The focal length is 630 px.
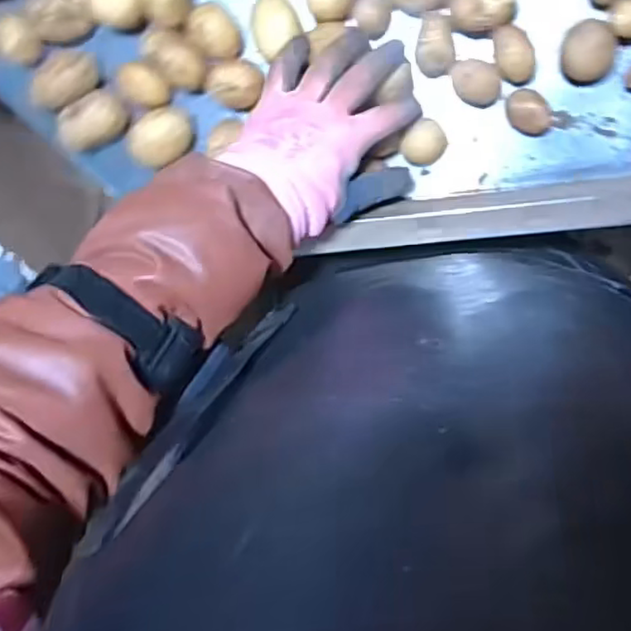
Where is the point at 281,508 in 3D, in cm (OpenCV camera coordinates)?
(-0.7, 5.0, 20.2)

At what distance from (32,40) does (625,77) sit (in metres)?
0.49

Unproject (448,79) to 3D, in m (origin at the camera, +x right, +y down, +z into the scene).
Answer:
(0.108, -0.194, 0.480)

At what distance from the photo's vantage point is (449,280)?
39.9 cm

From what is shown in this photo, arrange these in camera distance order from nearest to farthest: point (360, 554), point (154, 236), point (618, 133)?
1. point (360, 554)
2. point (154, 236)
3. point (618, 133)

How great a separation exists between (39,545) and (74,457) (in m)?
0.04

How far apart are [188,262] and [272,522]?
0.20m

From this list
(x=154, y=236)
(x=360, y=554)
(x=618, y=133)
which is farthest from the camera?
(x=618, y=133)

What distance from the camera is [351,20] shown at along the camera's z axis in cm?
46.1

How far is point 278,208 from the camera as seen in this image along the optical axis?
0.41 meters

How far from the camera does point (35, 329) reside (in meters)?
0.35

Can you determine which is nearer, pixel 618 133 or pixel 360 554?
pixel 360 554

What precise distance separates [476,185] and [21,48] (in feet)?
1.29

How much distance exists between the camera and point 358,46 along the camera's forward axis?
441 millimetres

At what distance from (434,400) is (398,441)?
31mm

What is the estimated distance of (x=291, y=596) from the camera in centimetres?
17.5

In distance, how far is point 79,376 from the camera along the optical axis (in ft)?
1.11

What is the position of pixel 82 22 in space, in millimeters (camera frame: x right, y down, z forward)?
(-188, -241, 511)

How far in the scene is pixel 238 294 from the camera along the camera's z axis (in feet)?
1.29

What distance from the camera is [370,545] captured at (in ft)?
0.59

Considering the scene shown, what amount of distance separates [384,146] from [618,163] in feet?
0.65

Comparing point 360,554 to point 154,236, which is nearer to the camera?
point 360,554
